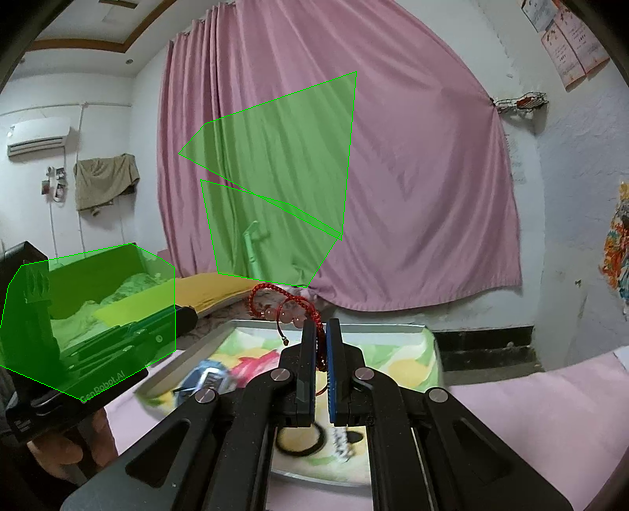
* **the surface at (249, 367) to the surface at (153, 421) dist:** 16.7 centimeters
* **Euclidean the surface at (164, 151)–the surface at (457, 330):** 246.7 centimeters
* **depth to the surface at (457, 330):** 119.4 centimeters
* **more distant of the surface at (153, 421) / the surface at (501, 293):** The surface at (501, 293)
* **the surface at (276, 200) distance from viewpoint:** 137.5 centimeters
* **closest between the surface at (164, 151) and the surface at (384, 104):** The surface at (384, 104)
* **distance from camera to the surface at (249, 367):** 32.3 centimeters
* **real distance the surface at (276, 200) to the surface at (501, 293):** 140.2 centimeters
